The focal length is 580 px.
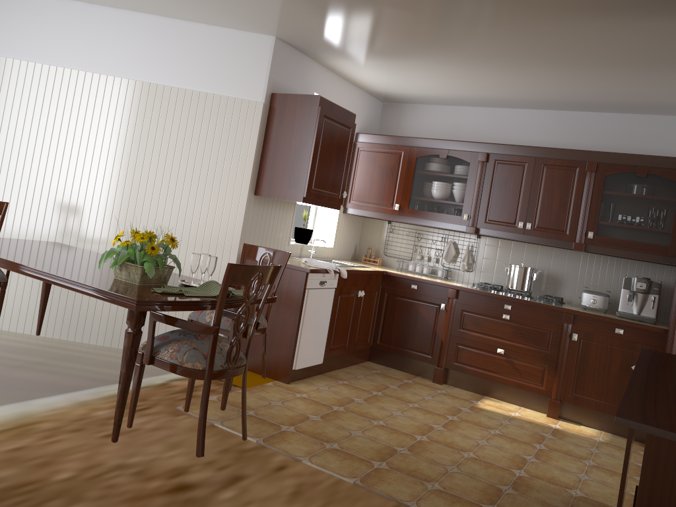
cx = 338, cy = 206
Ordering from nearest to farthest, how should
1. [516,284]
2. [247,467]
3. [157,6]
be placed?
[247,467] → [157,6] → [516,284]

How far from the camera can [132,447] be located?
265 cm

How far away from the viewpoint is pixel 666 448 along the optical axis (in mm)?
2179

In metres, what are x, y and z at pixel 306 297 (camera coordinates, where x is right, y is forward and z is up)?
(-0.22, 4.08, -0.63)

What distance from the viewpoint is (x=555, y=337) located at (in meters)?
4.37

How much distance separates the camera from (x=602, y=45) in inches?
135

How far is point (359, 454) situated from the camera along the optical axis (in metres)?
3.00

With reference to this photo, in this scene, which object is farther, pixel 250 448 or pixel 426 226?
pixel 426 226

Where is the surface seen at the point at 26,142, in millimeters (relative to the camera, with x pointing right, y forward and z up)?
(-2265, 4238, 464)

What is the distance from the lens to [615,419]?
1440 mm

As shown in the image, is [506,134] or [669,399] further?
[506,134]

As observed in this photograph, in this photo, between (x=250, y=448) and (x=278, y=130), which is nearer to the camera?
(x=250, y=448)

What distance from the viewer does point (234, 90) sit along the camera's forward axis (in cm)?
432

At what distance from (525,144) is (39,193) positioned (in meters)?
3.98

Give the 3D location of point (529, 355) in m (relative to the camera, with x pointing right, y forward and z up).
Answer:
(1.46, 4.45, -1.13)

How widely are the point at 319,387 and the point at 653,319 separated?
7.97 ft

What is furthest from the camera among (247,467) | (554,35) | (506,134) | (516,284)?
(506,134)

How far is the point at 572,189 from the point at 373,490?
9.55ft

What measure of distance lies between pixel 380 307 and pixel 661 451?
9.95 ft

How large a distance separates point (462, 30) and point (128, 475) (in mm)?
2959

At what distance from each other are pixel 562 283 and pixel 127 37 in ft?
13.1

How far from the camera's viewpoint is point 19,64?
4.25m

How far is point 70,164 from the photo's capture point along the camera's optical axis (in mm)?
4246
